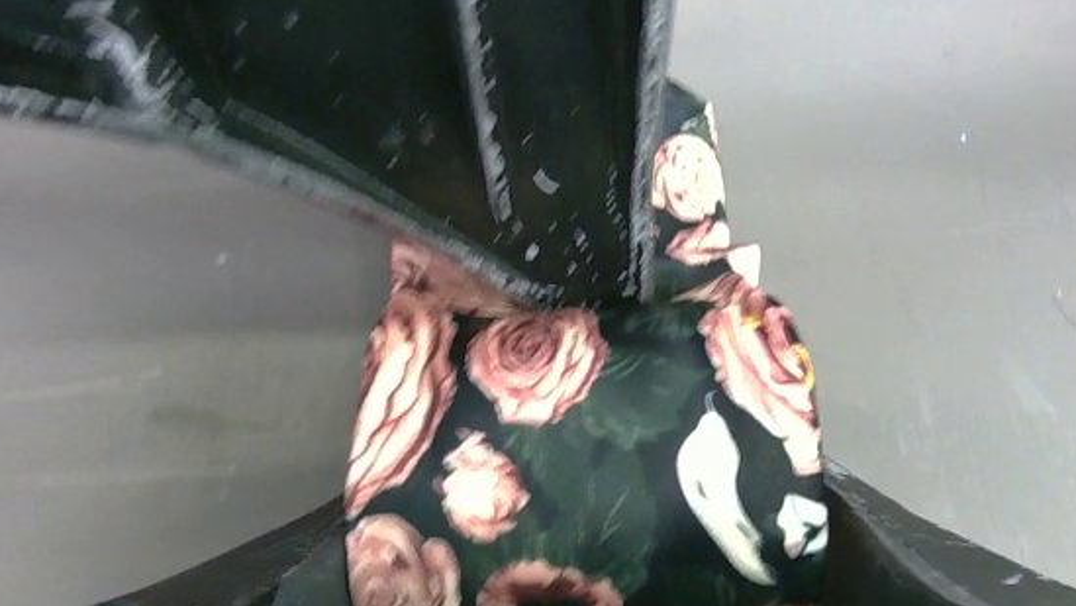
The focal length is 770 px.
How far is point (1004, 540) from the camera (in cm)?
15.7
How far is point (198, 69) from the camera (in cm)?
8.5
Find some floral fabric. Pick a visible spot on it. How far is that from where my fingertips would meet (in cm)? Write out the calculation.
Where the fingertips would meet: pixel (610, 472), depth ≈ 14.9 cm
Floral fabric: pixel (571, 475), depth ≈ 10.9 cm
Forward = object depth - fingertip depth = 10.9 - 14.9 = -4.0 cm
Right of the fingertips ≈ -0.6 cm
Down from the fingertips ≈ -0.5 cm
Straight-line distance = sqrt(forward^2 + right^2 + down^2) = sqrt((-4.0)^2 + (-0.6)^2 + (-0.5)^2) = 4.1 cm
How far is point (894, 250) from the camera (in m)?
0.183
